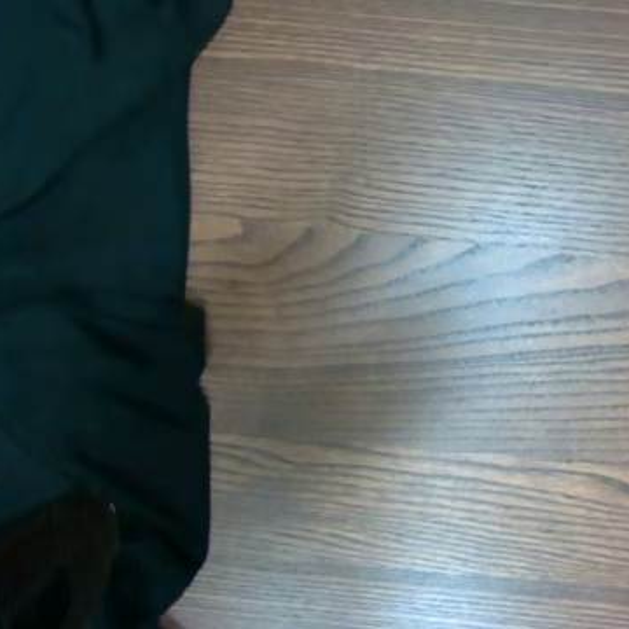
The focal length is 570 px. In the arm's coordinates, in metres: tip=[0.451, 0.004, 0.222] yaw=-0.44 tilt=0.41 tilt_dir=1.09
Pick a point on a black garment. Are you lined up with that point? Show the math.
Black garment: pixel (14, 331)
Spot straight below the gripper: (373, 358)
Offset right in the image ≈ -0.191 m
Offset up in the image ≈ 0.016 m
Image right, in the arm's axes = (cos(yaw), sin(yaw)) = (cos(-0.44), sin(-0.44)) = (0.905, -0.426)
Image up, in the arm's axes = (-sin(yaw), cos(yaw)) = (0.426, 0.905)
Move = offset right × image right + offset up × image up = -0.191 × (0.905, -0.426) + 0.016 × (0.426, 0.905) = (-0.166, 0.096) m
Goal = tip + move = (0.451, 0.004) + (-0.166, 0.096) = (0.285, 0.100) m
Distance to move = √((-0.166)² + 0.096²) = 0.192 m
Lined up (within 0.02 m)? 0.192 ≥ 0.02, so no
